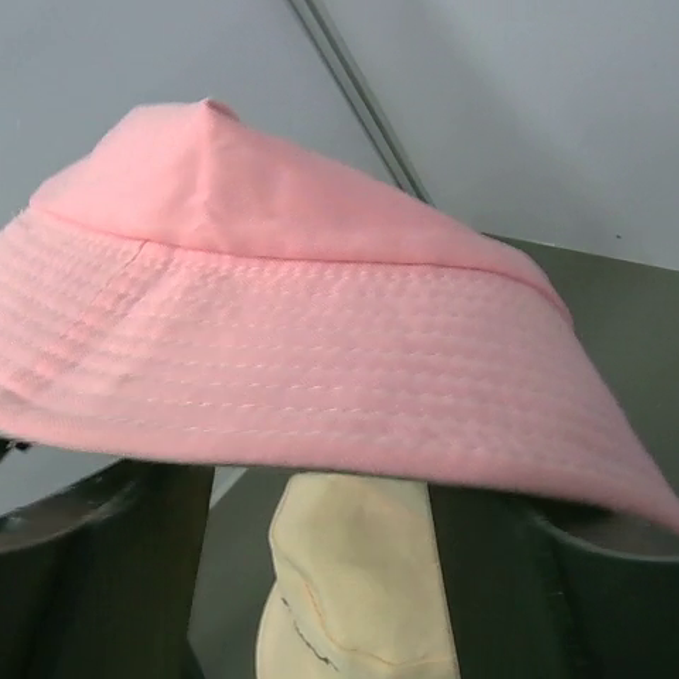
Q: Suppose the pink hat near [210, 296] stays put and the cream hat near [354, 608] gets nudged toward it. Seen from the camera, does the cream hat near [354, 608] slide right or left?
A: left
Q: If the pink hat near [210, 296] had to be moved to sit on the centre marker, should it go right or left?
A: right
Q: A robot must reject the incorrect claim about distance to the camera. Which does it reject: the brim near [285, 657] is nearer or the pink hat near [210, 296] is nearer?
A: the brim is nearer
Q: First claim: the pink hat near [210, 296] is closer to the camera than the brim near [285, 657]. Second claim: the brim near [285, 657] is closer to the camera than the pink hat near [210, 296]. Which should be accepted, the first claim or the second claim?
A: the first claim
